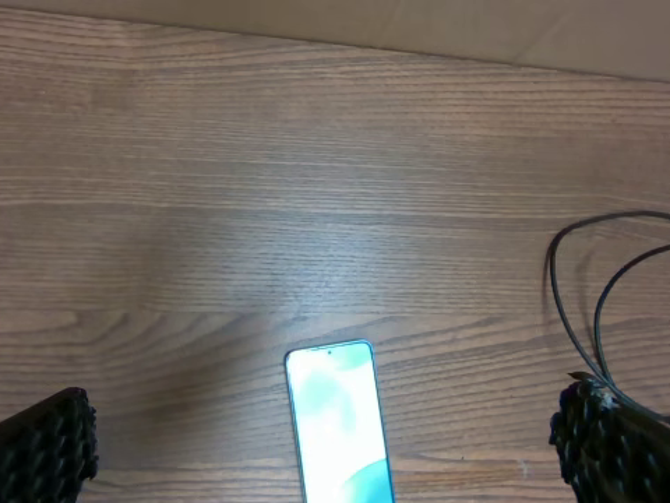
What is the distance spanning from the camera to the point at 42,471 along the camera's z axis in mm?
69

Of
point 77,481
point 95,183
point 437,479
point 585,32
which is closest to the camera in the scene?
point 77,481

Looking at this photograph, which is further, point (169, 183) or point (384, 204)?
point (384, 204)

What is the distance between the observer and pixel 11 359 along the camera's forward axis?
1.114ft

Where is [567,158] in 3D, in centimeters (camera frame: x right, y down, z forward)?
(23.8, -9.5, 47.6)

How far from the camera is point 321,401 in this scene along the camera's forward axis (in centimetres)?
38.1

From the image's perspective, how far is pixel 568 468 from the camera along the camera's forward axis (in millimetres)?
92

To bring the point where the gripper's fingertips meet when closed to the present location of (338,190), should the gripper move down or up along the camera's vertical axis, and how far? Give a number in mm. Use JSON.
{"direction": "up", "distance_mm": 89}

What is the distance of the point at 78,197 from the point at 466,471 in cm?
41.3

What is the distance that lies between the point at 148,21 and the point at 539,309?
0.45m

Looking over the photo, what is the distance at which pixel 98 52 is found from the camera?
0.38 meters

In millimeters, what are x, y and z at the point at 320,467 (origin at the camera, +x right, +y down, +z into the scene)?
(-13, 179, 375)

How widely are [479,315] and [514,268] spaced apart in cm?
5.9

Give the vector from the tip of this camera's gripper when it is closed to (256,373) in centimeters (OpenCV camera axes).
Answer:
(-6.1, 6.9, 28.5)

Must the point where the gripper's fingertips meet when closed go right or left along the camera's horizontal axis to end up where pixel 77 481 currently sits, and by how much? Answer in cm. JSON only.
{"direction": "left", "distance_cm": 4.1}

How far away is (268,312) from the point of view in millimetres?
389

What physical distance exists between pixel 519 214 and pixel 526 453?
22.5cm

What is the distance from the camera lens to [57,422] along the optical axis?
0.236 feet

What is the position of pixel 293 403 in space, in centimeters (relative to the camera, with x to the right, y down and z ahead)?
(-3.5, 12.6, 37.7)

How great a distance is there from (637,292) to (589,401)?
46.5 cm

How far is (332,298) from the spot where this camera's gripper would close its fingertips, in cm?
30.8

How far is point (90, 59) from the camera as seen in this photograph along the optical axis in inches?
14.98

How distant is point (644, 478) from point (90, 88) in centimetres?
43.7

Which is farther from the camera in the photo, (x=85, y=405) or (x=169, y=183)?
(x=169, y=183)

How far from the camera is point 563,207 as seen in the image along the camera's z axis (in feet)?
1.53

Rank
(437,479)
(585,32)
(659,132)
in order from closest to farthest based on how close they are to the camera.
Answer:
(437,479) → (585,32) → (659,132)
